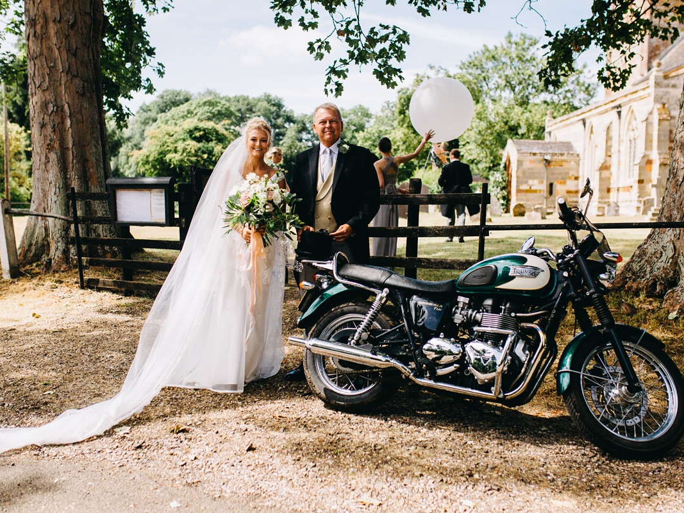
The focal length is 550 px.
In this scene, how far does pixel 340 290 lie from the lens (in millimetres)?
4130

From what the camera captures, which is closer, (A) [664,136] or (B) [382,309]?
(B) [382,309]

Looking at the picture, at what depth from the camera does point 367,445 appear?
348 centimetres

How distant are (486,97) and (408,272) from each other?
5450 cm

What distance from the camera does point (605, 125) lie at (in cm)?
3685

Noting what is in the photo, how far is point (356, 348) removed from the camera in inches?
153

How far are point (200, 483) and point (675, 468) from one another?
269 centimetres

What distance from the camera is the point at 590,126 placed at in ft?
129

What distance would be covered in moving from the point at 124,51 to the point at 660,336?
44.4 feet

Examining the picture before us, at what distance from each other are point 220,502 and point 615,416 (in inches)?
95.2

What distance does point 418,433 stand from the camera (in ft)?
12.1

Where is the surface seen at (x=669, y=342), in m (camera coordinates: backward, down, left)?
(-5.32, 0.83, -3.18)

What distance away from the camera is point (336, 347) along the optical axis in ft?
12.9

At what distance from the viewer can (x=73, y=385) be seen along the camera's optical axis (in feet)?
15.4

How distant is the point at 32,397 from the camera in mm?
4414

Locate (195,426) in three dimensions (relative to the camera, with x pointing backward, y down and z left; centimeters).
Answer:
(-380, 116, 100)

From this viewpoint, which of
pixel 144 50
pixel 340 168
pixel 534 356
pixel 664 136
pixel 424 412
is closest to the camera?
pixel 534 356

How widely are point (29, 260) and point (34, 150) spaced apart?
1.91m

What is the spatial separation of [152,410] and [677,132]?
6024 mm

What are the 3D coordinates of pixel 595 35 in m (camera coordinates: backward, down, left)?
(-8.37, -3.37, -3.87)

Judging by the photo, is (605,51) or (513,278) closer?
(513,278)

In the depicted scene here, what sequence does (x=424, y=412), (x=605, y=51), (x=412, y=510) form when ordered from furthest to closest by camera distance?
1. (x=605, y=51)
2. (x=424, y=412)
3. (x=412, y=510)

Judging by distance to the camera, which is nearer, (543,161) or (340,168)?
(340,168)
